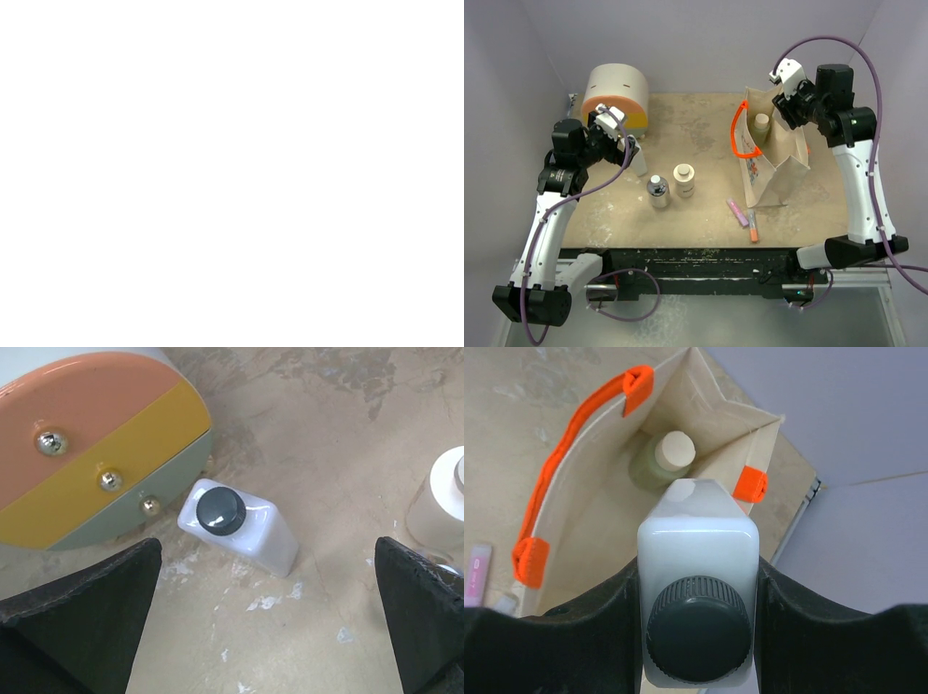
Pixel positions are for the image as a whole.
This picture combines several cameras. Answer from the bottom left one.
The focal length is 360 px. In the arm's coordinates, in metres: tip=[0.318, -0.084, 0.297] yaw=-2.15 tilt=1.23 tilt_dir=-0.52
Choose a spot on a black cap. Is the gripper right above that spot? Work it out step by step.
Black cap: pixel (220, 510)
Where the gripper would land: (317, 603)
Offset right in the image: about -0.055 m
Offset up in the image: about 0.051 m
Image right, in the arm's axes = (cos(yaw), sin(yaw)) = (cos(-2.15), sin(-2.15)) = (-0.547, -0.837)
Image up, in the arm's axes = (-sin(yaw), cos(yaw)) = (0.837, -0.547)
Move = offset right * image right + offset up * image up = -0.055 * (-0.547, -0.837) + 0.051 * (0.837, -0.547) = (0.073, 0.018) m
Target = tip + move = (0.318, -0.084) + (0.073, 0.018) = (0.391, -0.066) m
Distance to move = sqrt(0.073^2 + 0.018^2) = 0.075 m
Lined up (within 0.02 m)? 0.075 >= 0.02, so no
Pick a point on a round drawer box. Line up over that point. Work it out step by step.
Round drawer box: pixel (77, 427)
Where the gripper would land: (317, 603)
Offset right in the image: about -0.170 m
Offset up in the image: about 0.119 m
Image right, in the arm's axes = (cos(yaw), sin(yaw)) = (cos(-2.15), sin(-2.15)) = (-0.547, -0.837)
Image up, in the arm's axes = (-sin(yaw), cos(yaw)) = (0.837, -0.547)
Move = offset right * image right + offset up * image up = -0.170 * (-0.547, -0.837) + 0.119 * (0.837, -0.547) = (0.193, 0.077) m
Target = tip + move = (0.318, -0.084) + (0.193, 0.077) = (0.511, -0.007) m
Distance to move = sqrt(0.193^2 + 0.077^2) = 0.208 m
Lined up before moving (within 0.02 m)? 0.208 >= 0.02, so no
